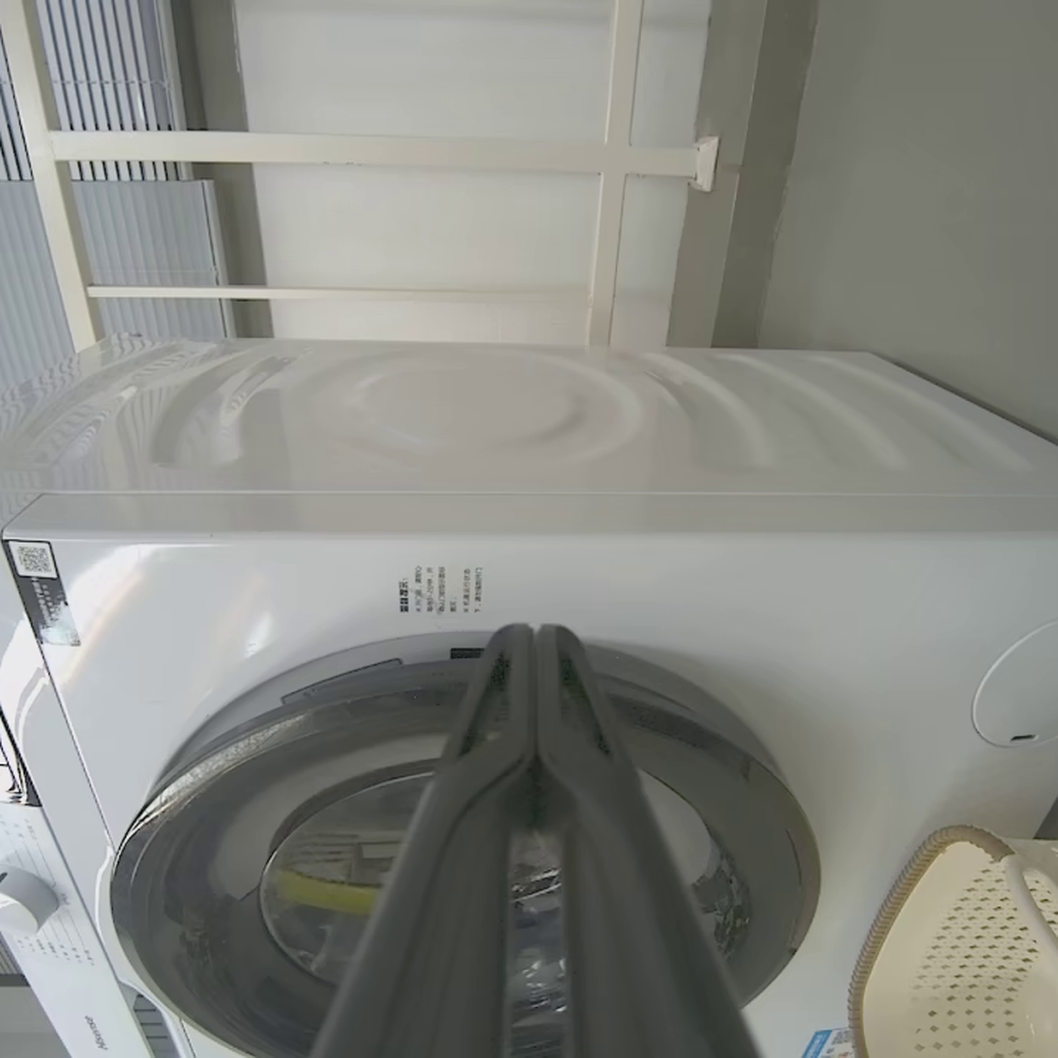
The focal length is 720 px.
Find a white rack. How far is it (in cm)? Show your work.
Location: (614, 159)
Endpoints: (33, 174), (713, 174)
Apparent size = 713 - 33 = 680 px
True size: about 90.8 cm
Distance = focal length * true size / apparent size = 720 * 90.8 / 680 = 96.1 cm
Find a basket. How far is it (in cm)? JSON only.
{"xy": [988, 957], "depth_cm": 50.1}
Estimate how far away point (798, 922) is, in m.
0.437
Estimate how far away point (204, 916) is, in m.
0.445
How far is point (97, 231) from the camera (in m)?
1.084
